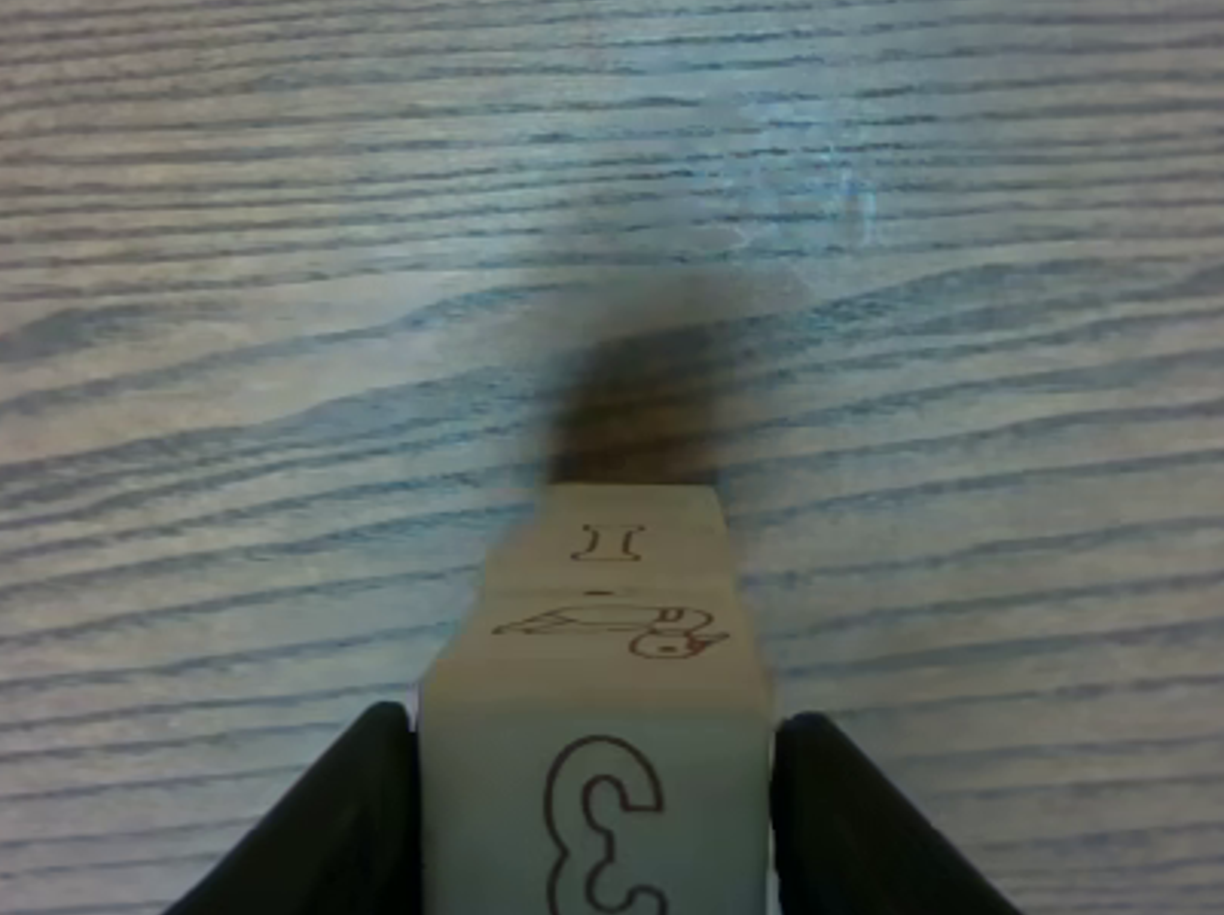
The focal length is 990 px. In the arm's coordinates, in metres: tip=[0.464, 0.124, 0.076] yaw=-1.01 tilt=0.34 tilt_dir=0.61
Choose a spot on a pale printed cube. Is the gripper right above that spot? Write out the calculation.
Pale printed cube: at (593, 767)
Where the gripper would land: (621, 761)
Offset right in the image ≈ -0.002 m
Offset up in the image ≈ 0.004 m
Image right, in the arm's axes = (cos(yaw), sin(yaw)) = (cos(-1.01), sin(-1.01)) = (0.532, -0.847)
Image up, in the arm's axes = (-sin(yaw), cos(yaw)) = (0.847, 0.532)
Move = offset right × image right + offset up × image up = -0.002 × (0.532, -0.847) + 0.004 × (0.847, 0.532) = (0.002, 0.004) m
Target = tip + move = (0.464, 0.124) + (0.002, 0.004) = (0.466, 0.128) m
Length of the move = √(0.002² + 0.004²) = 0.004 m
Lined up (within 0.02 m)? 0.004 < 0.02, so yes
